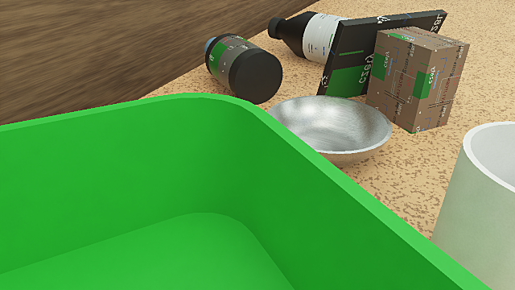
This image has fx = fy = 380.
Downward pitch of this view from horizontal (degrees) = 31
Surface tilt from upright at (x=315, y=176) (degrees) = 0
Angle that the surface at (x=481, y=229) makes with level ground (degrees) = 90
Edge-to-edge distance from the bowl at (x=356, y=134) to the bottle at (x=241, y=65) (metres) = 0.06
